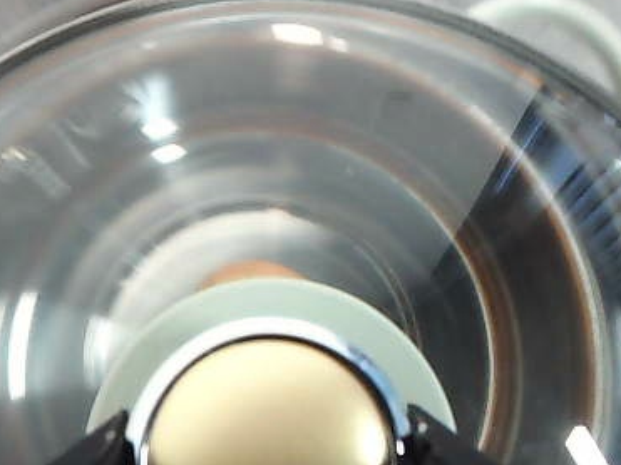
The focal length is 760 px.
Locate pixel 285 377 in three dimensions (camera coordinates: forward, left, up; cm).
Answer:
(11.2, 0.4, -2.2)

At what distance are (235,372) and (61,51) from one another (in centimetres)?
11.9

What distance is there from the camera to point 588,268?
0.235m

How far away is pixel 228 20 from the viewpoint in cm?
20.9

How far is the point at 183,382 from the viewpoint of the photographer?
11.2 cm

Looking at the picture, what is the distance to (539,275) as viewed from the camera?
0.805 ft

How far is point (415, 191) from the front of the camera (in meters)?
0.268

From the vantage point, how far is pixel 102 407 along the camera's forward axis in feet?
0.409

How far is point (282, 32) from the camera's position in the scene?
0.718ft

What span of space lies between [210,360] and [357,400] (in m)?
0.023

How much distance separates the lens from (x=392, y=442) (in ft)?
0.370

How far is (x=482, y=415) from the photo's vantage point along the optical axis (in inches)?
10.24

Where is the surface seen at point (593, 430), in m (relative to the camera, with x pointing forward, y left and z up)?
(0.235, -0.086, -0.061)

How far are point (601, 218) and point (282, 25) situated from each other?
10.8 centimetres

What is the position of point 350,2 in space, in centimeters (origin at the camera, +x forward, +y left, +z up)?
(20.6, -1.0, 6.0)
